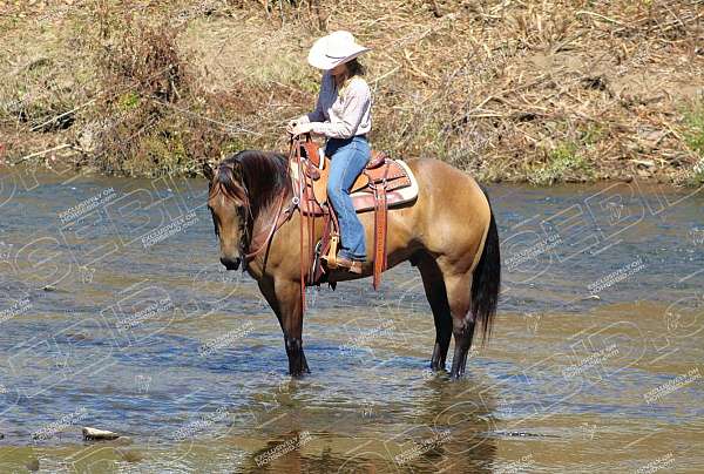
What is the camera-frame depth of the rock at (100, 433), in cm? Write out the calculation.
Opposite edges: (81, 433), (120, 435)
Physical span across the view ≈ 22.1 cm
Apparent span = √((120 - 81)² + (435 - 433)²) = 39 px
Focal length ≈ 2600 px
Distance = focal length · physical span / apparent span = 2600 · 22.1 / 39 = 1473.3 cm
